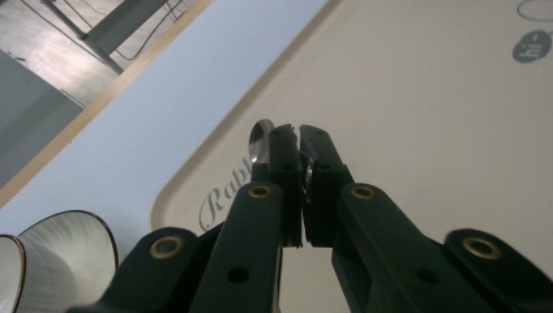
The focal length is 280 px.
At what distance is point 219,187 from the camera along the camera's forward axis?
231 mm

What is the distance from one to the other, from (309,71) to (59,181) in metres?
0.312

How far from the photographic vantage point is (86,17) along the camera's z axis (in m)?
2.755

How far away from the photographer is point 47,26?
11.689 feet

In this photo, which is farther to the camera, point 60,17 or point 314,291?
point 60,17

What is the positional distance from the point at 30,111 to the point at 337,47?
5.585ft

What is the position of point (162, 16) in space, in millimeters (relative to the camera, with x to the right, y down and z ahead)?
(-937, -1152, 2306)

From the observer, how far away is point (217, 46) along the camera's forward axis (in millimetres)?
358

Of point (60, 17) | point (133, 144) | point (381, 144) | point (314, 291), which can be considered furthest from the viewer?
point (60, 17)

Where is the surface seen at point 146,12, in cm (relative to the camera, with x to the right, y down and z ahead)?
(-76.5, -85.0, 165.4)

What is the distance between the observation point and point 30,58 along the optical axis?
3141mm

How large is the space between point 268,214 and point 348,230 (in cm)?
2.1

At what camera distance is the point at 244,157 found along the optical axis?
0.779 feet

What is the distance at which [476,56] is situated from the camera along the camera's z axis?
0.670ft

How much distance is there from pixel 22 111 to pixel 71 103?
0.202m

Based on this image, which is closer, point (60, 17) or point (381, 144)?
point (381, 144)

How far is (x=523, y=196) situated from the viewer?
0.486ft

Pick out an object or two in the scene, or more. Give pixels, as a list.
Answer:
- metal spoon [260,138]
